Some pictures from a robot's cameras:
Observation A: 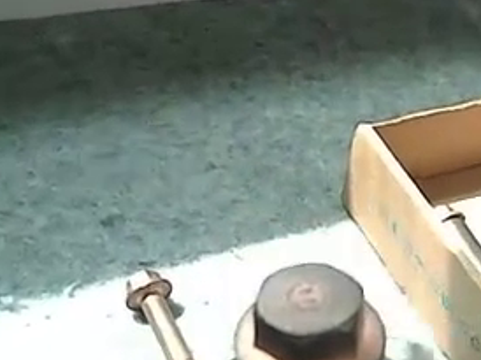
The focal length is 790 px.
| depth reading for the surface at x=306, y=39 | 50 cm |
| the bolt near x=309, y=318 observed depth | 11 cm |
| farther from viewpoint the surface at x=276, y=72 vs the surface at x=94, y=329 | the surface at x=276, y=72 |
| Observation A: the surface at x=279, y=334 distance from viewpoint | 11 cm |
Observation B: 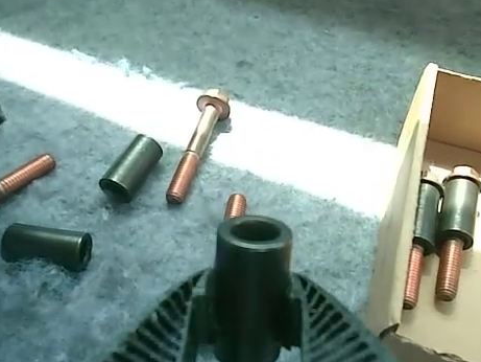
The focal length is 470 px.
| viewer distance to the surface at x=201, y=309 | 11 cm |
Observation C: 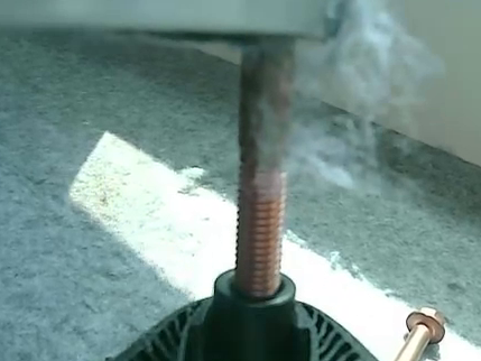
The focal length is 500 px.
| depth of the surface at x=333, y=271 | 29 cm |
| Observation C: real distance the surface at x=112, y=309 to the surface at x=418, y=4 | 34 cm |
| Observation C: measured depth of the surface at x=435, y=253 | 32 cm |
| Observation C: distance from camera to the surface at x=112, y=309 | 26 cm |
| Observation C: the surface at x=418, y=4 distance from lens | 42 cm |
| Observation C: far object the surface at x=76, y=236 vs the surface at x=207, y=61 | the surface at x=207, y=61 |
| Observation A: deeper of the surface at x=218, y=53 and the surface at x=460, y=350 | the surface at x=218, y=53 |
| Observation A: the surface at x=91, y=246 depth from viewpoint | 36 cm |
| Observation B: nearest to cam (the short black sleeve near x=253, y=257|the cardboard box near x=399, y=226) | the short black sleeve |
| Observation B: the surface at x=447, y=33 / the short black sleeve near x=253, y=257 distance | 31 cm |
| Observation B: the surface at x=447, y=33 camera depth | 35 cm |
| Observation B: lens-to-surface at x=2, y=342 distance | 20 cm |
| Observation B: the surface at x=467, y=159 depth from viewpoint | 26 cm |
